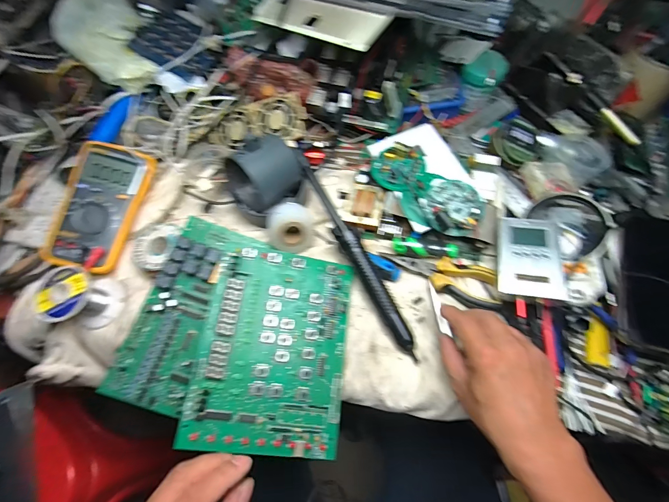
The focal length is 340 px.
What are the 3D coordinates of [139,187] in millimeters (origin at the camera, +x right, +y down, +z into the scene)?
(-276, -90, 483)

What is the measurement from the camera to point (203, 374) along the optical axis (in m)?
0.353

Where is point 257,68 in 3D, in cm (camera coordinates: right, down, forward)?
(-10.9, -26.0, 48.6)

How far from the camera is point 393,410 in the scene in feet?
1.352

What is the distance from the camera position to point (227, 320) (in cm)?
37.1

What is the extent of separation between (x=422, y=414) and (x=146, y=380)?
32.2 cm

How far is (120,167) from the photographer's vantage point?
0.484 m

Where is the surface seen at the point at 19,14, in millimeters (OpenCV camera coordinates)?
(-456, -343, 496)

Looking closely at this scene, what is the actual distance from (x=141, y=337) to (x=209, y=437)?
0.148 metres

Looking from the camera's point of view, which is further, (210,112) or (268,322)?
(210,112)

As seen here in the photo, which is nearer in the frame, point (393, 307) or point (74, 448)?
point (393, 307)

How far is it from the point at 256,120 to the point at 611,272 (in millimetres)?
508

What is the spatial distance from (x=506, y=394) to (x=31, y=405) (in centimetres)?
76.6

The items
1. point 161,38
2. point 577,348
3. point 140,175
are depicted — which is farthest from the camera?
point 161,38

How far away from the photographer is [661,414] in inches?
14.72

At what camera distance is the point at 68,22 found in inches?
20.07

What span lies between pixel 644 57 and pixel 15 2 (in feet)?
2.926

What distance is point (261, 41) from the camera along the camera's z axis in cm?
49.4

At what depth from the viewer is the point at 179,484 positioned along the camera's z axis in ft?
0.821

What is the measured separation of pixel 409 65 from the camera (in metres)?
0.489

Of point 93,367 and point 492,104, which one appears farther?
point 492,104

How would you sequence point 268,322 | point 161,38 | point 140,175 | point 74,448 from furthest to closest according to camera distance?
point 74,448 > point 161,38 > point 140,175 > point 268,322

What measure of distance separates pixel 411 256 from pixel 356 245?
0.075m
